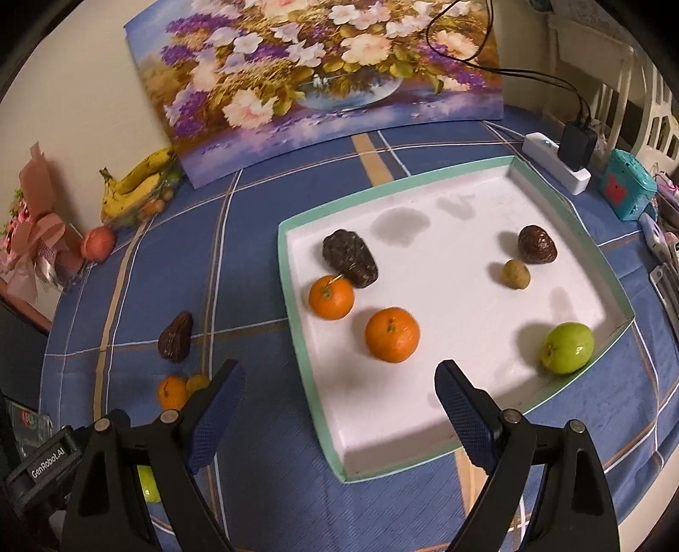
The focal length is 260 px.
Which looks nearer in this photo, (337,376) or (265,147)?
(337,376)

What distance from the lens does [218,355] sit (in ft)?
0.74

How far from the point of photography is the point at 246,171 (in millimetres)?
381

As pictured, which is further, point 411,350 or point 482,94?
point 482,94

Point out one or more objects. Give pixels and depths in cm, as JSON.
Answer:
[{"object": "table", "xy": [254, 237], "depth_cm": 29.0}, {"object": "tray", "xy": [293, 271], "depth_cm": 24.0}]

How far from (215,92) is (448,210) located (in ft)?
1.26

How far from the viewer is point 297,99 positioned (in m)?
0.32

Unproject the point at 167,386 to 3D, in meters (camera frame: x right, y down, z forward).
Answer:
(-0.156, 0.087, 0.189)

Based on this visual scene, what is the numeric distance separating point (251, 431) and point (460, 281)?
0.22m

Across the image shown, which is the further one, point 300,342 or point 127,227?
point 127,227

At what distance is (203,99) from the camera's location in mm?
288

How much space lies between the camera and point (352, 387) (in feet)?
0.61

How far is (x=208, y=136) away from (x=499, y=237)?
44.3 cm

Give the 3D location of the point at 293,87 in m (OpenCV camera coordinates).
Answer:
(-0.068, -0.309, 0.302)

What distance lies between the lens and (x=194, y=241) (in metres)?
0.32

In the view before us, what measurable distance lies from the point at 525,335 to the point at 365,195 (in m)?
0.20

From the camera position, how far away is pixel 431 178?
24.6 cm

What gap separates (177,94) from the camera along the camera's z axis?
0.880 ft
